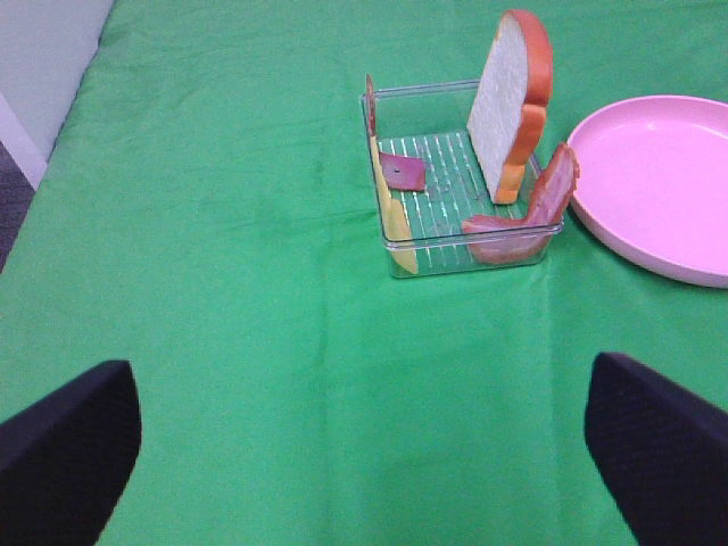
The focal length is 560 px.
In the approach direction, what's the distance between the fingertips and the bread at (x=506, y=120)? No need to be exact. Around 35 cm.
Should the hand be moved left or right to match up with the bread at (x=506, y=120)? Right.
